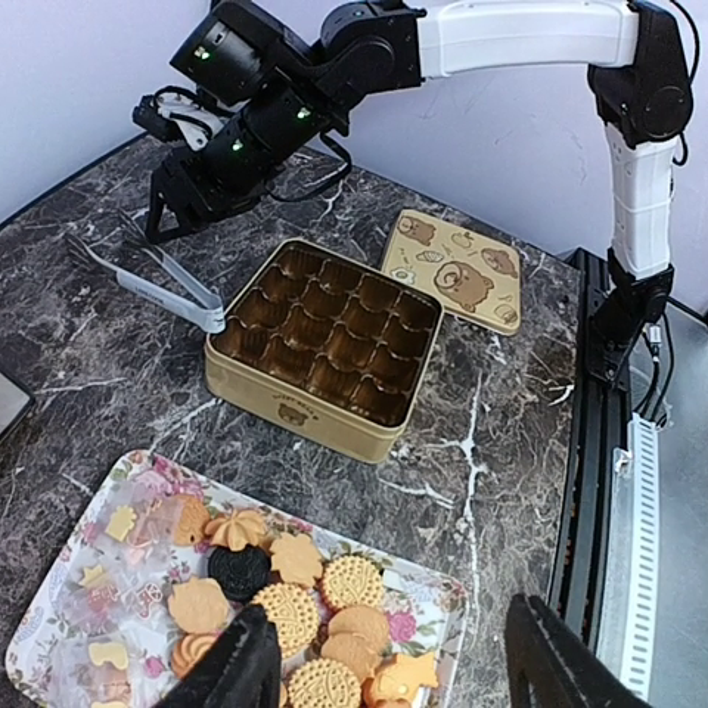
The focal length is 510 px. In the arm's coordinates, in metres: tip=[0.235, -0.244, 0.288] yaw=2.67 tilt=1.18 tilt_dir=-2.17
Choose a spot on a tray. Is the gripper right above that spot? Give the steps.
Tray: at (427, 604)
Where the gripper would land: (276, 697)
Error right in the image ≈ 0.112 m
Error up in the image ≈ 0.080 m
Image right, in the arm's axes = (cos(yaw), sin(yaw)) = (cos(2.67), sin(2.67)) = (-0.891, 0.454)
Image up, in the arm's axes = (-sin(yaw), cos(yaw)) = (-0.454, -0.891)
Move = error right × image right + error up × image up = 0.112 × (-0.891, 0.454) + 0.080 × (-0.454, -0.891) = (-0.136, -0.020) m
New position = tip + move = (0.235, -0.244) + (-0.136, -0.020) = (0.099, -0.264) m
Length of the move = √((-0.136)² + (-0.020)²) = 0.137 m
Lined up (within 0.02 m)? 0.137 ≥ 0.02, so no
